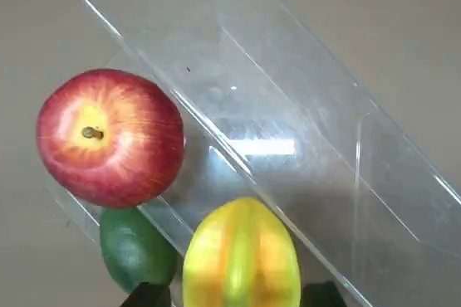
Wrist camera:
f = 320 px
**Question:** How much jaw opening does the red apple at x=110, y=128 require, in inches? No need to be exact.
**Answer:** 3in, roughly.

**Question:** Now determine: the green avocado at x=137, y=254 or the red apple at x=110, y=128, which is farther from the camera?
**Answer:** The green avocado sits farther back.

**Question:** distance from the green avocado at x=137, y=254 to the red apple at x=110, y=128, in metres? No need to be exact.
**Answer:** 0.12m

